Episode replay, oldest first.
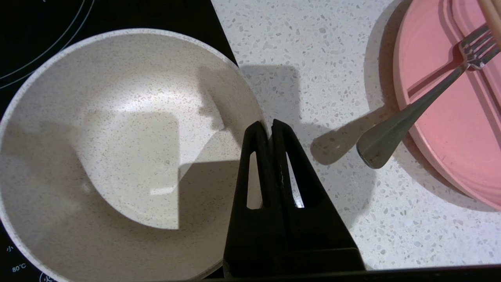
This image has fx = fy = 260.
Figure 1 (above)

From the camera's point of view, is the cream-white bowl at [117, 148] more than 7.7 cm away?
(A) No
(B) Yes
B
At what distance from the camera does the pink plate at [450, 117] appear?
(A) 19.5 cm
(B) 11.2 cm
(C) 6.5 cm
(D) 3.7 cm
A
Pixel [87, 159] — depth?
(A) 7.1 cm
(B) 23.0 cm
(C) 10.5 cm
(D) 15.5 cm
D
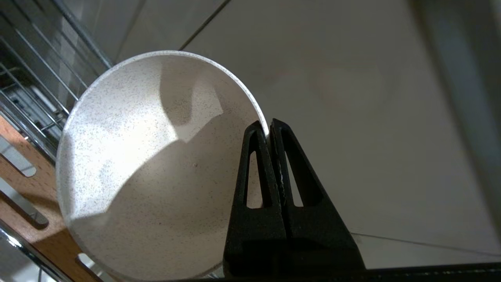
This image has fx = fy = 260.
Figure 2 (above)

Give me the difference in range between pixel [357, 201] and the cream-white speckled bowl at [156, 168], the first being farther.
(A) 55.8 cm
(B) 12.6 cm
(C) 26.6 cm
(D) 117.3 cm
B
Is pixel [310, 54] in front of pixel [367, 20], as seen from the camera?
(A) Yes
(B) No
B
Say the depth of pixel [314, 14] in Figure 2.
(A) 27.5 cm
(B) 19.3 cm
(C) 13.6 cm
B
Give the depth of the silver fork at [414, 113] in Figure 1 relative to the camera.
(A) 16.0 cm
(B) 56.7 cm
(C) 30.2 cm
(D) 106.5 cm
A
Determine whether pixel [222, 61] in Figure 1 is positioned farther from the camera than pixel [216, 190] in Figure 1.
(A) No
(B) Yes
A
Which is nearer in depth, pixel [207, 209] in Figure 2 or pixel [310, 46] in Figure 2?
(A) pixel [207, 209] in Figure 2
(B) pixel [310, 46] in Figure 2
A
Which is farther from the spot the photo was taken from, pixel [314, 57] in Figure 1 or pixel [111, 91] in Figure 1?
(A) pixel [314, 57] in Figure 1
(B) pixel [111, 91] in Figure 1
A
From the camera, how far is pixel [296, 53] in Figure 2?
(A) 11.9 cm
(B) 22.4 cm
B
